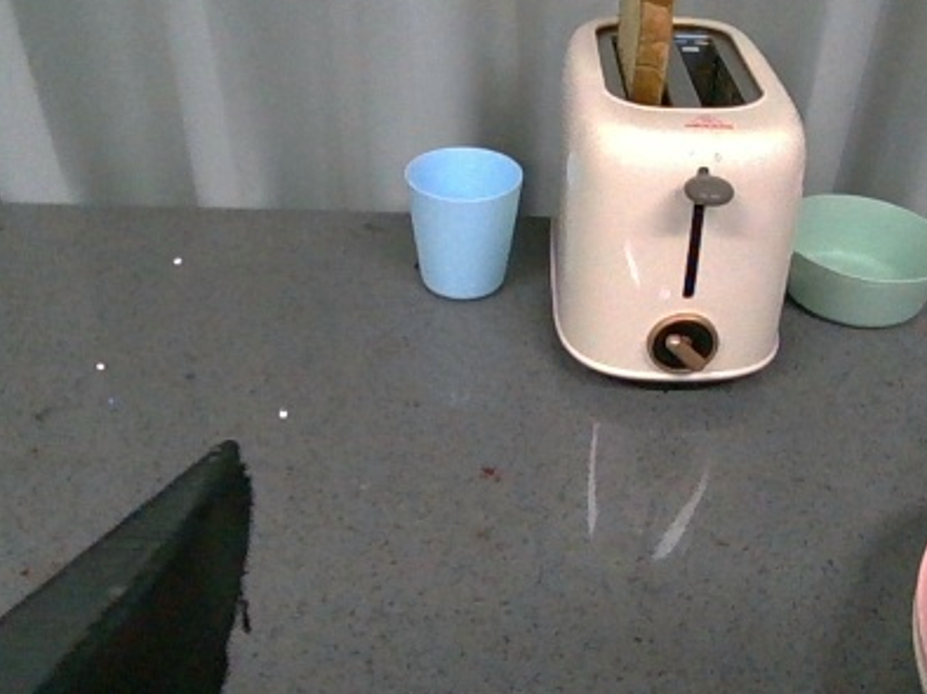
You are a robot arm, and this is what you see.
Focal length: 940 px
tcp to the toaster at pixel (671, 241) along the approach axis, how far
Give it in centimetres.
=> Approximately 36.1 cm.
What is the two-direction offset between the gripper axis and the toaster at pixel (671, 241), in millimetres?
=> It's 71 mm right and 160 mm down in the gripper's frame.
